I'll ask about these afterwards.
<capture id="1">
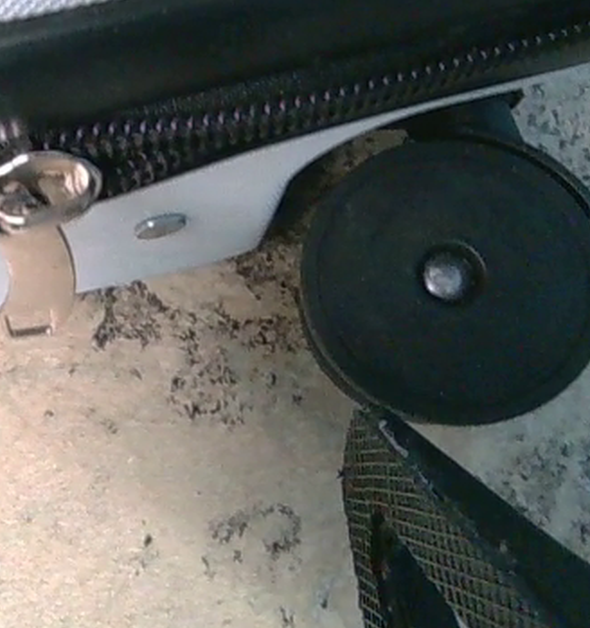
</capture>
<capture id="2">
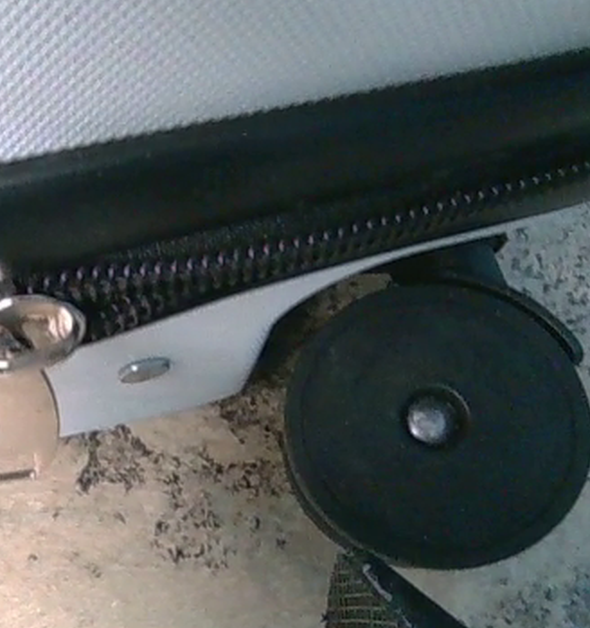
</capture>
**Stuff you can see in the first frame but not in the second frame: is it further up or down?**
down

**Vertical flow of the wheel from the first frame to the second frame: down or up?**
down

